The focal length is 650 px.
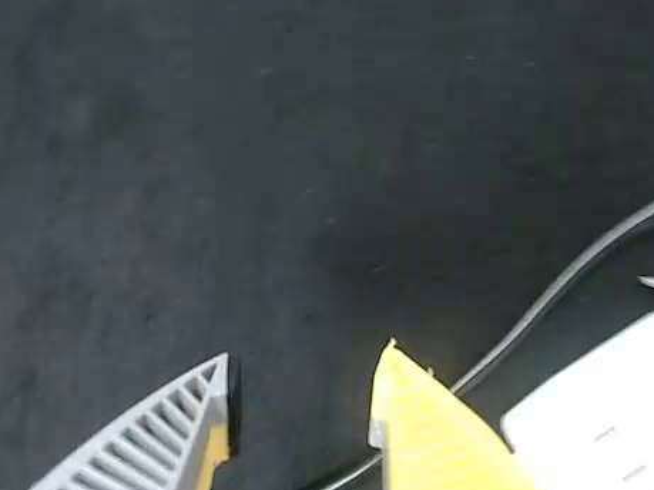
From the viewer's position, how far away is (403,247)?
0.534 feet

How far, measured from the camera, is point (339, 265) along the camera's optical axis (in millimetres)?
163

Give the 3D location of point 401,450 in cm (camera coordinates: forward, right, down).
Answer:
(9.9, 1.1, 3.2)

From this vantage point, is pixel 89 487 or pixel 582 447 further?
pixel 582 447

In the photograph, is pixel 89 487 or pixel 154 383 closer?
pixel 89 487

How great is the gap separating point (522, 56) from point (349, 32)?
1.57 inches

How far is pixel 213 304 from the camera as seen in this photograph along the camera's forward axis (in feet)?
0.538

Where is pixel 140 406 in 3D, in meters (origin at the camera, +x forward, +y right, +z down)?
(0.104, -0.031, 0.027)

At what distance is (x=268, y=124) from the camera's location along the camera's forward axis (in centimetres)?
15.7

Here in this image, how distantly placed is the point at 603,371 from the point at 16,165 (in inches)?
6.13

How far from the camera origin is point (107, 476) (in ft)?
0.292

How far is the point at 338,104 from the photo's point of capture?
15.7 cm

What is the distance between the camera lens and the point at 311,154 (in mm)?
158

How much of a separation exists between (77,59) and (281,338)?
0.085 metres

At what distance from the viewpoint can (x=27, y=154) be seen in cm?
15.7

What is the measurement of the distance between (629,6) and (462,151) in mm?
48

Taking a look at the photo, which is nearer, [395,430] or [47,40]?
[395,430]

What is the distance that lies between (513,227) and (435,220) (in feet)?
0.062

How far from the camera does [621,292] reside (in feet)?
0.545

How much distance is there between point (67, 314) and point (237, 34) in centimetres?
8.2

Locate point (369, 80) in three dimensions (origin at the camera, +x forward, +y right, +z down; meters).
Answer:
(0.156, 0.010, -0.039)
